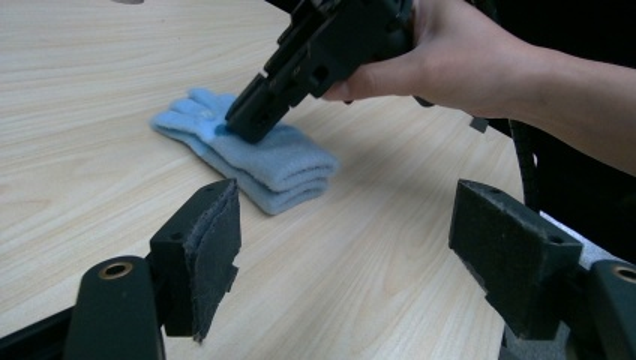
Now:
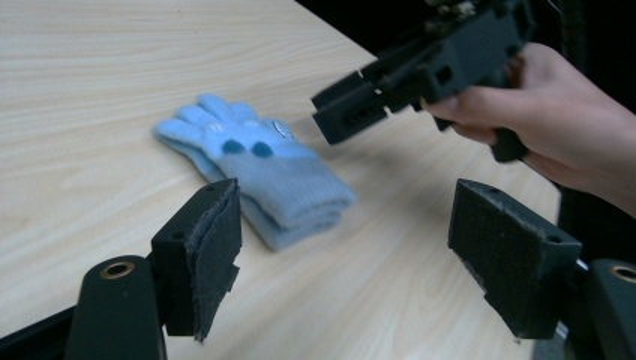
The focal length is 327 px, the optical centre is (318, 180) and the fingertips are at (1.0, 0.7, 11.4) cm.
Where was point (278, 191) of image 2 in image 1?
[266, 160]
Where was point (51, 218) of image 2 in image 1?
[69, 198]
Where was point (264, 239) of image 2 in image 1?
[259, 205]
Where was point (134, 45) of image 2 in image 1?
[125, 53]
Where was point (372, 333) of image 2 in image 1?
[364, 277]
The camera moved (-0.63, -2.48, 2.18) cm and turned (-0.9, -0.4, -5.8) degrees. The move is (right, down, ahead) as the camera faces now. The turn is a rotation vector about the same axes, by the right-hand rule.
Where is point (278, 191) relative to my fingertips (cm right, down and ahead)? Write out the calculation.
Match in image 1: (266, 160)
Lens distortion: small
Without the rotation = (266, 160) rotated by (0.9, 0.4, 5.8) degrees = (271, 150)
Shift in y = 150 - 191 = -41 px
Pixels from centre = 150 - 180 = -30 px
Depth = (focal length * move down - pixels from centre * move ahead) / shift = (327 * (-2.48) - (-30) * 2.18) / (-41) = (-810.96 - (-65.4)) / (-41) = -745.56 / (-41) = 18.2 cm
Right of the camera = (x - centre x) * depth / focal length = (278 - 318) * 18.2 / 327 = -2.2 cm
Down from the camera = (y - centre y) * depth / focal length = (191 - 180) * 18.2 / 327 = 0.6 cm
Offset = (right, down, depth) - fingertips = (-2.2, 0.6, 18.2) - (1.0, 0.7, 11.4) = (-3.2, -0.1, 6.8) cm
Between the fingers? no
